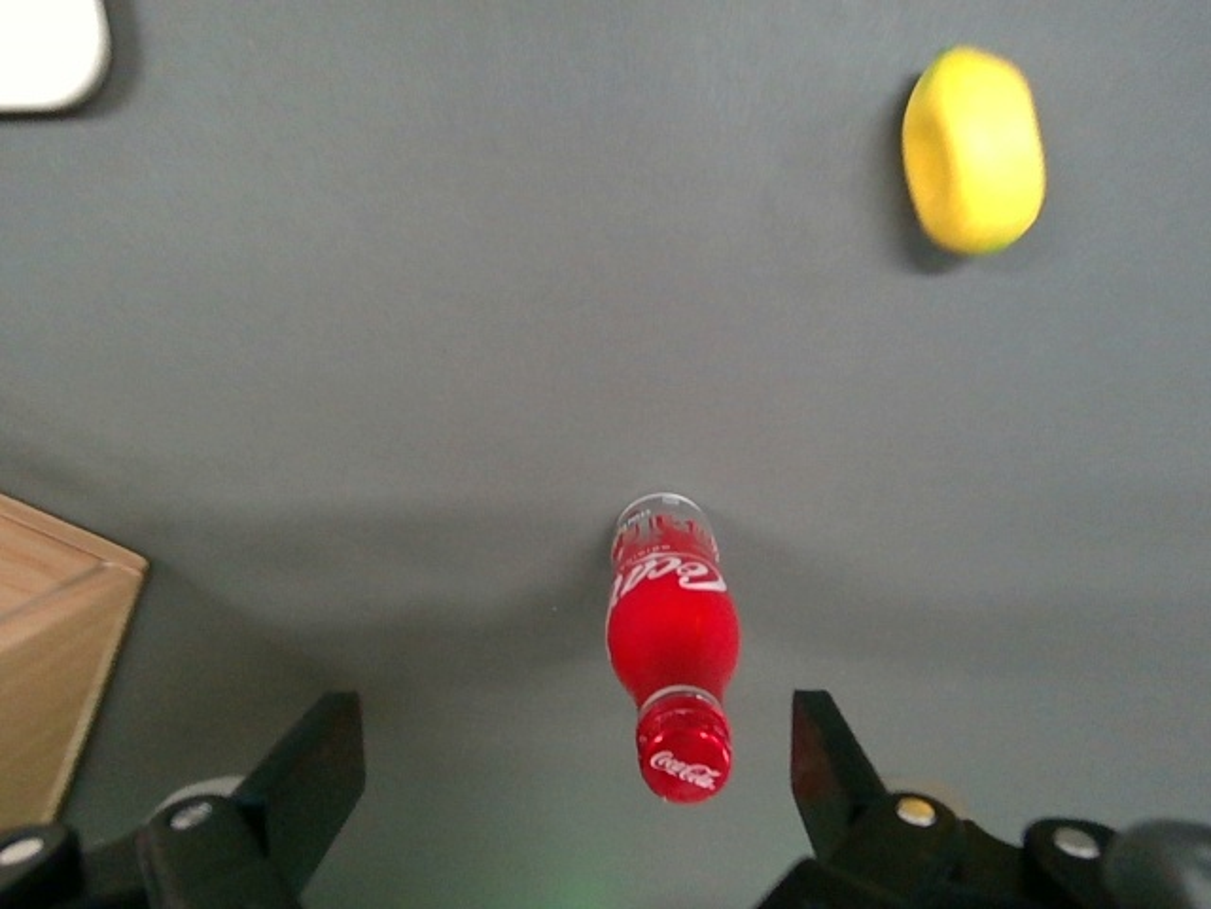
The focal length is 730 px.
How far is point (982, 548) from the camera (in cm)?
38.8
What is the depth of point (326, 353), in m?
0.36
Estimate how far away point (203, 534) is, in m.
0.38
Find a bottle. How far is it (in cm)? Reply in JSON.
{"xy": [670, 623], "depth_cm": 24.8}
